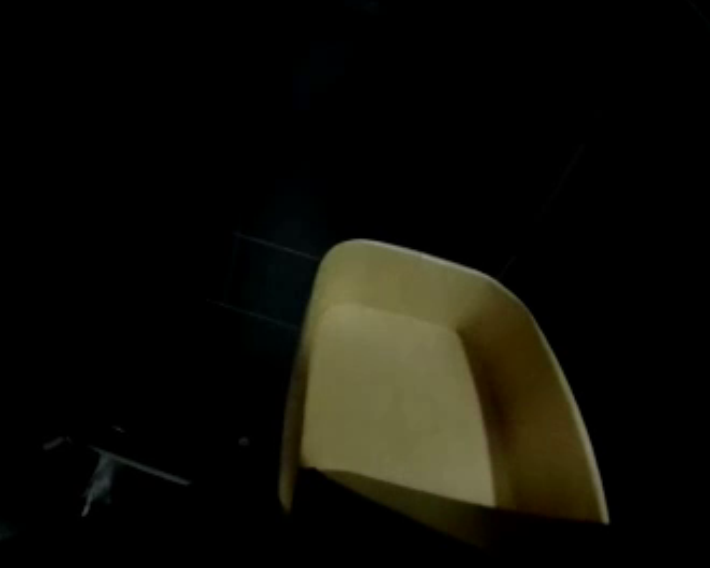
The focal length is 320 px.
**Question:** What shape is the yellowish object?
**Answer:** It is an open, roughly rectangular bin with rounded corners.

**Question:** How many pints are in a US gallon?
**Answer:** There are 8 pints in a US gallon.

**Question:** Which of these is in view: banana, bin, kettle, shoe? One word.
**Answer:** Bin

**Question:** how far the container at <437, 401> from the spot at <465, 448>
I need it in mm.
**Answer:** 28 millimetres

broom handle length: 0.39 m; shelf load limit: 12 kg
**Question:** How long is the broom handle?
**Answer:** The broom handle is 0.39 m long.

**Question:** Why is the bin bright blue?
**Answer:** It's not blue; it's yellowish.

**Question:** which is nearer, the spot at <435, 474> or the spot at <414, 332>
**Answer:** the spot at <435, 474>

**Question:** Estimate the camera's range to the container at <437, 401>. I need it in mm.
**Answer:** 163 millimetres

